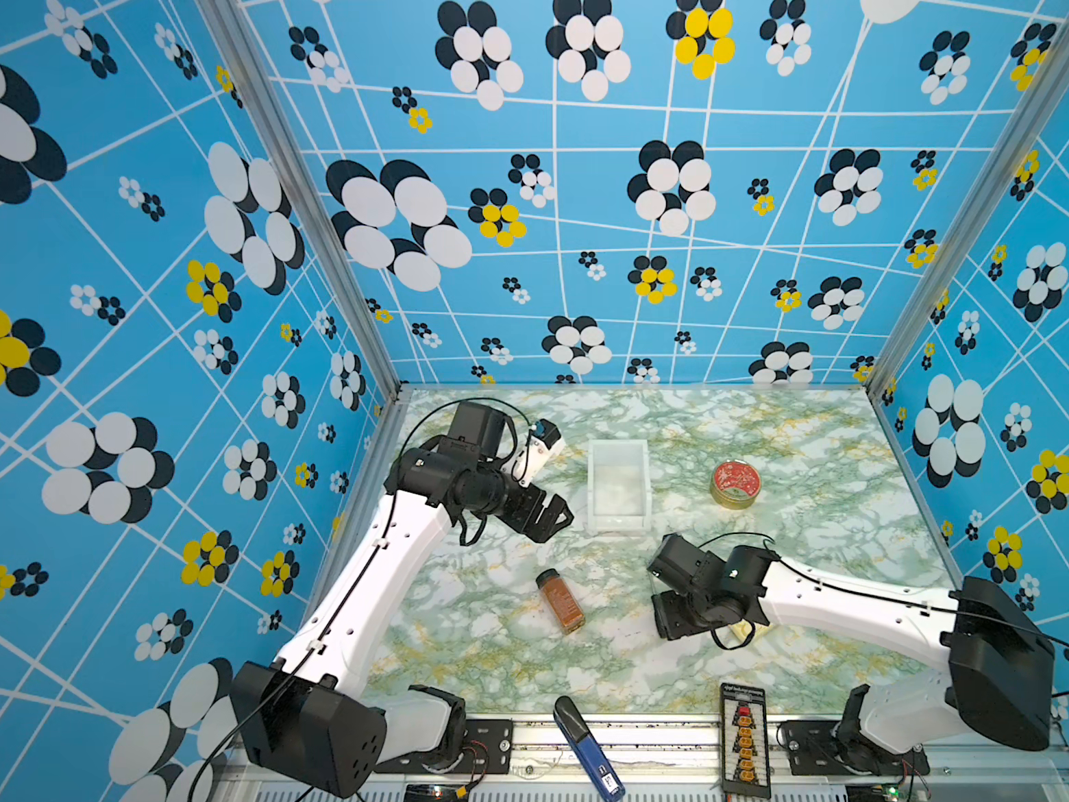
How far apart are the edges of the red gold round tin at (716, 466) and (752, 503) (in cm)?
9.9
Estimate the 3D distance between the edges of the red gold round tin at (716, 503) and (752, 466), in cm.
10.9
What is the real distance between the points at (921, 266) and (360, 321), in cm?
116.9
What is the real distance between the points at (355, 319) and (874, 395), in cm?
121.7
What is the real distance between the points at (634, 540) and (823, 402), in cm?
58.4
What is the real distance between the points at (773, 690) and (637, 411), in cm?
62.7
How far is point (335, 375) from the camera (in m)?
1.040
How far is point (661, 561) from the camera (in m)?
0.651
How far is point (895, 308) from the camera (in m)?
1.087
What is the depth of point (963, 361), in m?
0.997
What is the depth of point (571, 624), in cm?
84.2
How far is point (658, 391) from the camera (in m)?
1.219
